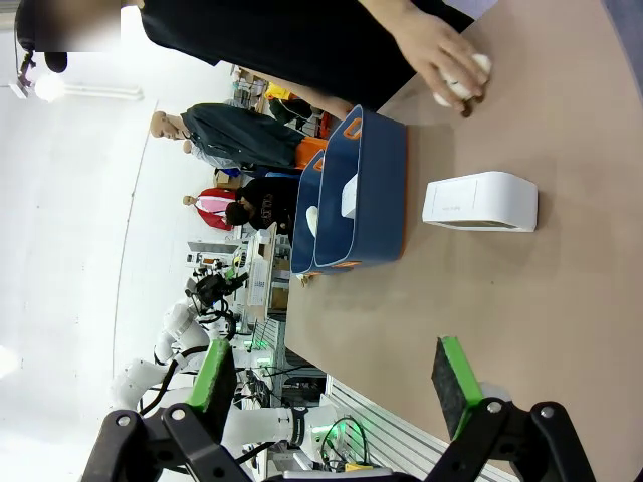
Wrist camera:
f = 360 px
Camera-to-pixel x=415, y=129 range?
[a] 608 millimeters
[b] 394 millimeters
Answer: [a]
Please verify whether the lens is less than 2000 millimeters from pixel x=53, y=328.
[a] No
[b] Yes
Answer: [a]
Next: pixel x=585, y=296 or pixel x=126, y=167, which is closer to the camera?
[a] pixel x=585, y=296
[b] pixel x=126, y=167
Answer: [a]
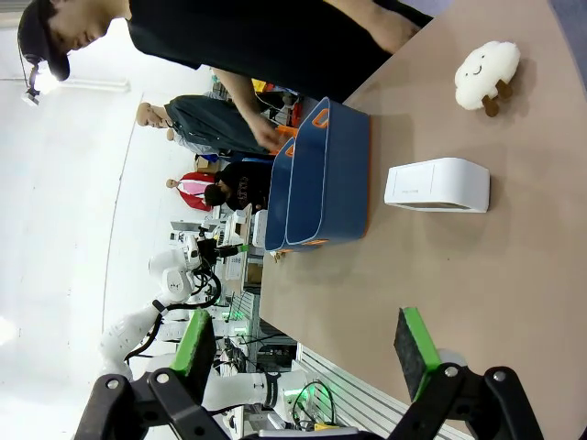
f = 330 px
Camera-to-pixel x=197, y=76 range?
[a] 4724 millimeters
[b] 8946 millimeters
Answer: [a]
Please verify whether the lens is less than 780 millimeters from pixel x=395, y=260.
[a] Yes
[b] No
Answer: [a]
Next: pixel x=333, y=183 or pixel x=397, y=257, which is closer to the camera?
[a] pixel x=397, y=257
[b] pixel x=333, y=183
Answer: [a]
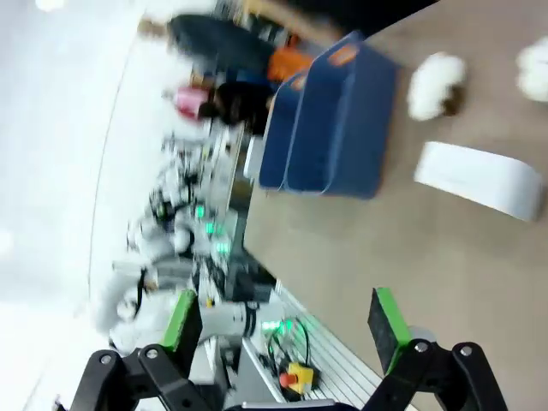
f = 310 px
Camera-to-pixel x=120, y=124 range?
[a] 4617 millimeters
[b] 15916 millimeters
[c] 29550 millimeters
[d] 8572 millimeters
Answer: [a]
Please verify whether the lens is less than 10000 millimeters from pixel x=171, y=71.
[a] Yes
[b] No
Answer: [a]
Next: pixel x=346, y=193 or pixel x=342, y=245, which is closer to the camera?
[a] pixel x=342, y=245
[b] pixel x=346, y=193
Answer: [b]
